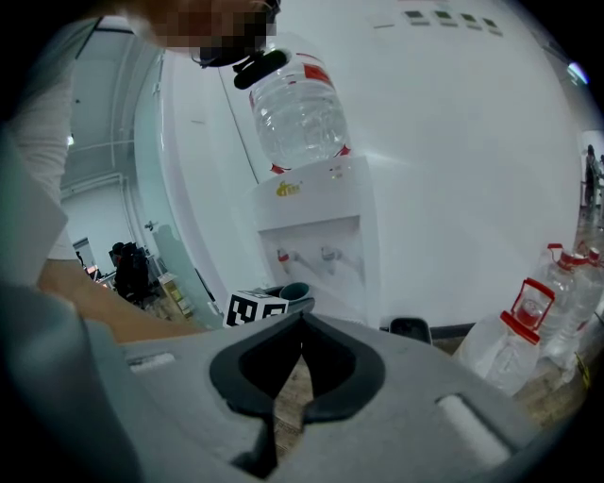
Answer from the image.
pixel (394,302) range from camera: 0.538 m
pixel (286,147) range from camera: 0.308 m
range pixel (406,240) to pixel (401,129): 0.377 m
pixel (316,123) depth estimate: 0.261 m
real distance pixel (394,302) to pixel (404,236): 0.307 m
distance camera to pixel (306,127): 0.267 m
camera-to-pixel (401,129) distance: 0.330 m
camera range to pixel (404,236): 0.445 m
